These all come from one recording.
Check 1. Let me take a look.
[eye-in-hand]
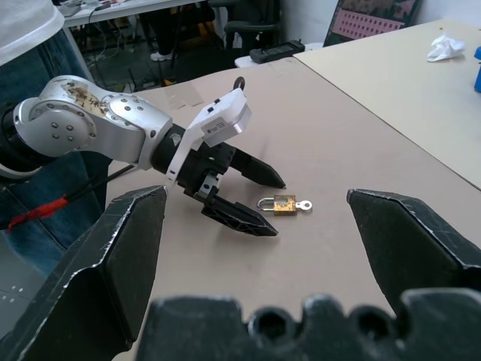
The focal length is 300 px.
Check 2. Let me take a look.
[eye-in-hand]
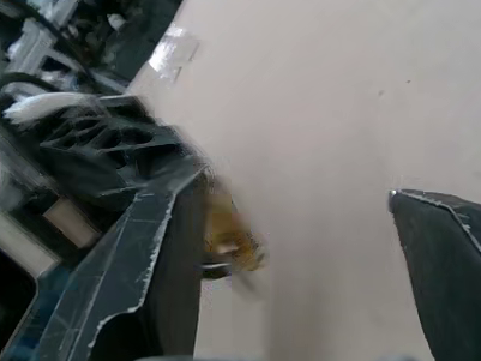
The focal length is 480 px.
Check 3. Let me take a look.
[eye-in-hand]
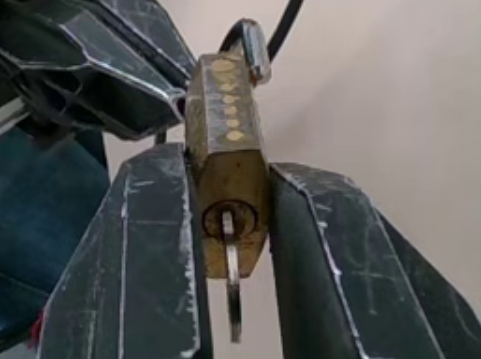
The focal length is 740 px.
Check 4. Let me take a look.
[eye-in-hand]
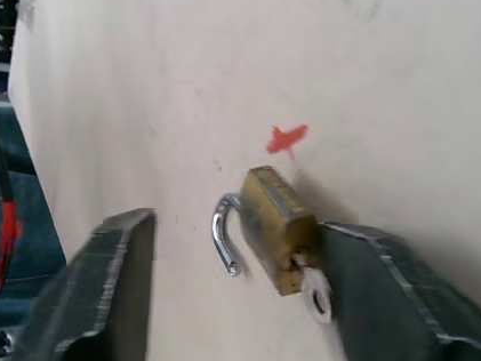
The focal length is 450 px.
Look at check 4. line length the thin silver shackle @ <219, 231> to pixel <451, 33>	3.3 inches
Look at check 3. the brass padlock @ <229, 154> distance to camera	3.7 inches
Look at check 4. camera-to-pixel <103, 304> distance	2.5 inches
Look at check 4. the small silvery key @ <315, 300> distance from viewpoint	4.0 inches
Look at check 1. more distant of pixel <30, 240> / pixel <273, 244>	pixel <30, 240>
